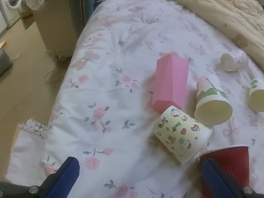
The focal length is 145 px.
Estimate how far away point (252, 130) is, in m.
0.27
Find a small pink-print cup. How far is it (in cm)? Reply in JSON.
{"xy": [234, 60], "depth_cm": 30.8}
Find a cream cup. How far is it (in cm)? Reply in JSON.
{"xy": [258, 95], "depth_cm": 26.8}
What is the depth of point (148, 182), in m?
0.20
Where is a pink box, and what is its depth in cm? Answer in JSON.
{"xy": [170, 84], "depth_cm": 23.0}
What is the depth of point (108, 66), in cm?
27.8
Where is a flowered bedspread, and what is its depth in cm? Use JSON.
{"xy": [116, 112], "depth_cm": 24.5}
